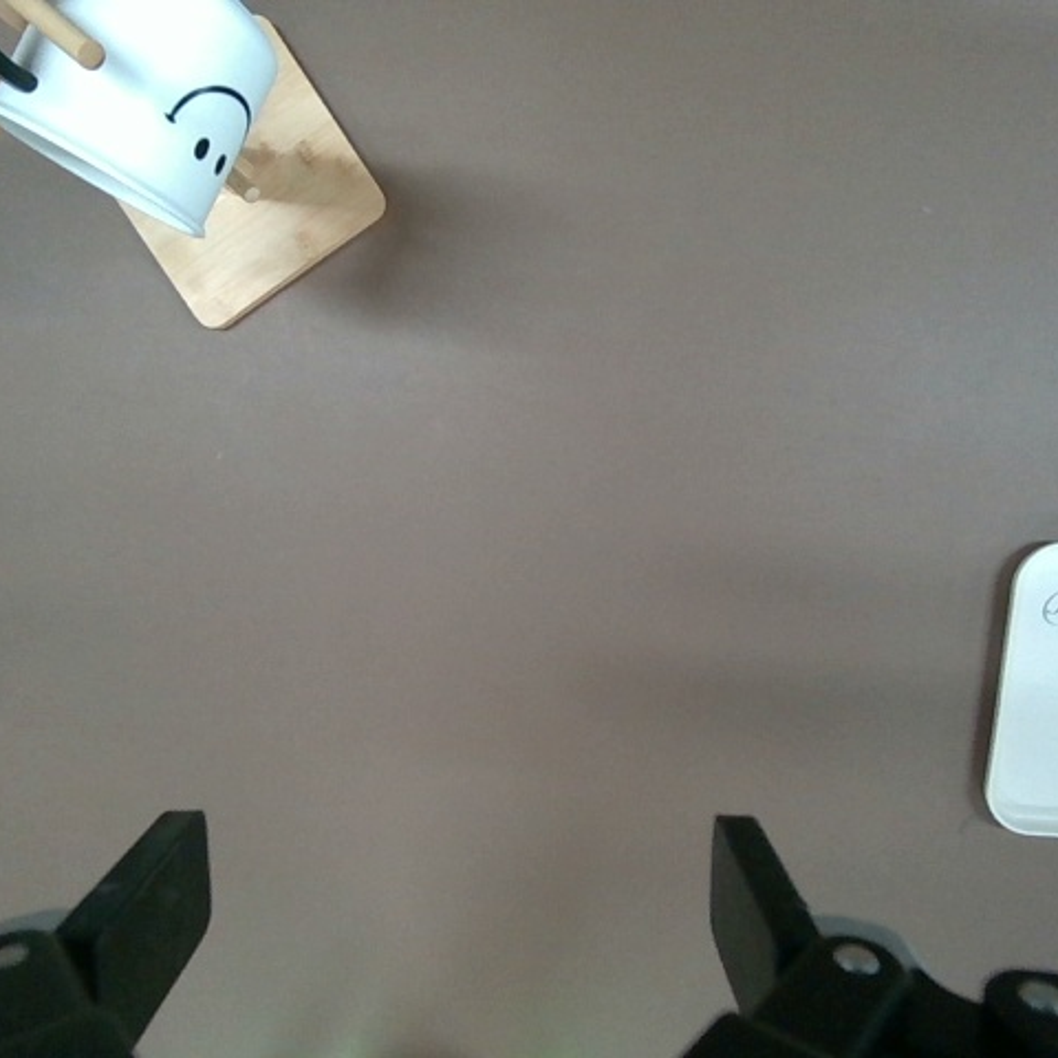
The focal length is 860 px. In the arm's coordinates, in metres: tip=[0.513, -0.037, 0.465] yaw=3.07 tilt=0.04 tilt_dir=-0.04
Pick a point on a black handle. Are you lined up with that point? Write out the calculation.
Black handle: pixel (18, 82)
Going straight down, the gripper lands at: (527, 565)
Error right in the picture ~ -0.174 m
Error up in the picture ~ 0.221 m
Picture right, in the arm's axes = (cos(yaw), sin(yaw)) = (cos(3.07), sin(3.07)) = (-0.997, 0.072)
Picture up, in the arm's axes = (-sin(yaw), cos(yaw)) = (-0.072, -0.997)
Move = error right * picture right + error up * picture up = -0.174 * (-0.997, 0.072) + 0.221 * (-0.072, -0.997) = (0.158, -0.233) m
New position = tip + move = (0.513, -0.037) + (0.158, -0.233) = (0.671, -0.270) m
Distance to move = sqrt(0.158**2 + (-0.233)**2) = 0.282 m
Lined up (within 0.02 m)? 0.282 >= 0.02, so no
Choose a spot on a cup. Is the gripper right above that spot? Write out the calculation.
Cup: pixel (150, 126)
Going straight down, the gripper lands at: (527, 565)
Error right in the picture ~ -0.134 m
Error up in the picture ~ 0.211 m
Picture right, in the arm's axes = (cos(yaw), sin(yaw)) = (cos(3.07), sin(3.07)) = (-0.997, 0.072)
Picture up, in the arm's axes = (-sin(yaw), cos(yaw)) = (-0.072, -0.997)
Move = error right * picture right + error up * picture up = -0.134 * (-0.997, 0.072) + 0.211 * (-0.072, -0.997) = (0.118, -0.220) m
New position = tip + move = (0.513, -0.037) + (0.118, -0.220) = (0.631, -0.257) m
Distance to move = sqrt(0.118**2 + (-0.220)**2) = 0.250 m
Lined up (within 0.02 m)? 0.250 >= 0.02, so no
